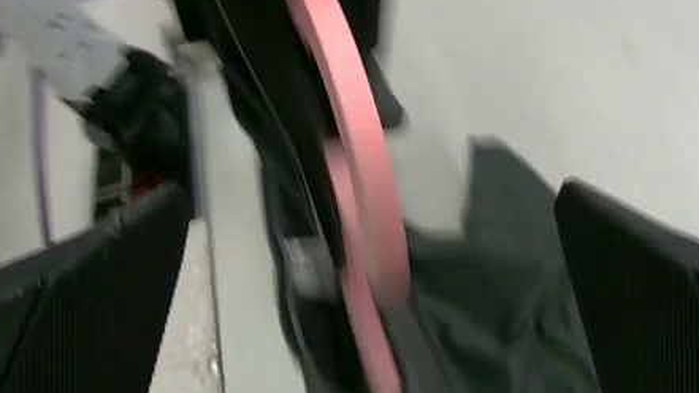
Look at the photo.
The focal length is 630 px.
From the wrist camera, does the t-shirt at (511, 349) show up left or right of the gripper? Use a full sentence. To reach the t-shirt at (511, 349), the hand has to go right.
Tell me whether the jaws would still fall short of the t-shirt at (511, 349) once pushed 30 mm along their axis. Write 1 for yes and 0 for no. 1
